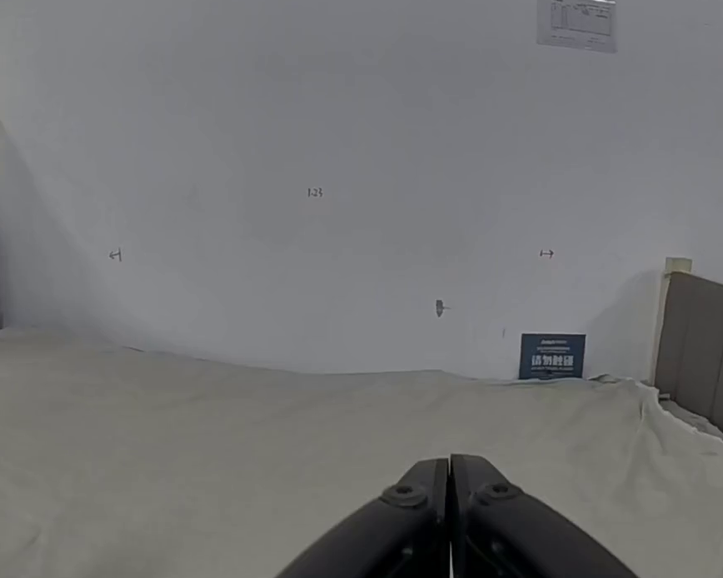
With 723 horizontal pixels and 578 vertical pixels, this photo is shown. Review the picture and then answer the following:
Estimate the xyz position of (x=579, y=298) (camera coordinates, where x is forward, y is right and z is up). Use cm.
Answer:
(114.1, 56.4, -3.0)

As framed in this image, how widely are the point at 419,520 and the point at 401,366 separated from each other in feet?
3.884

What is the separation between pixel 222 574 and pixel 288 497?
181 mm

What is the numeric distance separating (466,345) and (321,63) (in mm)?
834

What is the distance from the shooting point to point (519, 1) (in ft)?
3.402

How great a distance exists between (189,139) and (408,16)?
0.687m

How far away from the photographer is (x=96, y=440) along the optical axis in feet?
2.530

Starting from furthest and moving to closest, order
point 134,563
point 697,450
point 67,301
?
point 67,301 > point 697,450 > point 134,563

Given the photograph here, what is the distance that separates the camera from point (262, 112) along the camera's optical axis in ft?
3.955

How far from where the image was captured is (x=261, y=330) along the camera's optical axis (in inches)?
51.21

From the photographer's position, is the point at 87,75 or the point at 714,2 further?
the point at 87,75

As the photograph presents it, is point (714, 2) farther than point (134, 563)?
Yes

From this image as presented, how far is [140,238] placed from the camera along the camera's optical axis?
133.0 cm

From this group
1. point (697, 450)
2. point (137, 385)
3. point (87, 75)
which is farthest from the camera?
point (87, 75)

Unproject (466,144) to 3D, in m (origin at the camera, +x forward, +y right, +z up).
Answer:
(1.129, 0.256, 0.364)

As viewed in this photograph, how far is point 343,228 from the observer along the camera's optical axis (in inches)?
47.96

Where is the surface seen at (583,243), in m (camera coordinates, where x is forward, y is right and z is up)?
(1.117, 0.567, 0.114)

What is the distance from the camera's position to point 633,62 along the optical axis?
1008 mm

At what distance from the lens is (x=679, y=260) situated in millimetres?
1001

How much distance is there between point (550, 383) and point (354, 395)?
0.486 m

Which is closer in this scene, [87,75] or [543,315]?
[543,315]

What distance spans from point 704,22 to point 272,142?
1269mm

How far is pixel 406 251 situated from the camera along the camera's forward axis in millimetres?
1199
